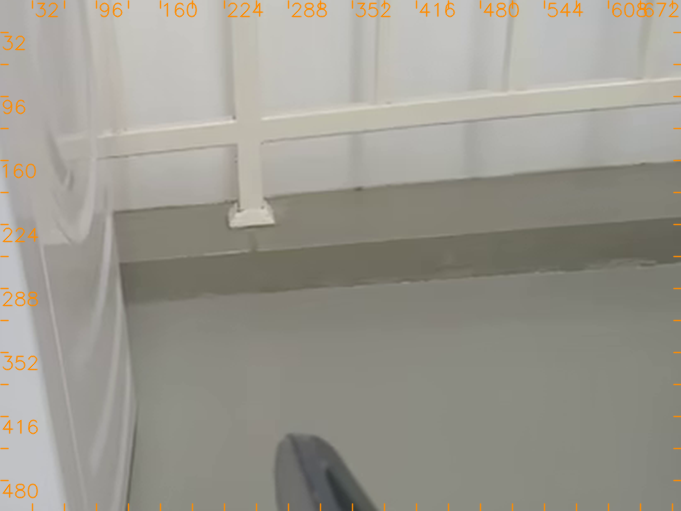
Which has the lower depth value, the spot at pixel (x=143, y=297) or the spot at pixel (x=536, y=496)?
the spot at pixel (x=536, y=496)
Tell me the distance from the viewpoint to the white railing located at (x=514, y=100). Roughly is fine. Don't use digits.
one hundred thirty-one centimetres
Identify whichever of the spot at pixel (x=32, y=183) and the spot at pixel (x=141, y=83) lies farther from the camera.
the spot at pixel (x=141, y=83)
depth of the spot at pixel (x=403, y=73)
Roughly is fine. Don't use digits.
one hundred twenty-nine centimetres
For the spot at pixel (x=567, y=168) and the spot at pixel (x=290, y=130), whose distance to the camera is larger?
the spot at pixel (x=567, y=168)
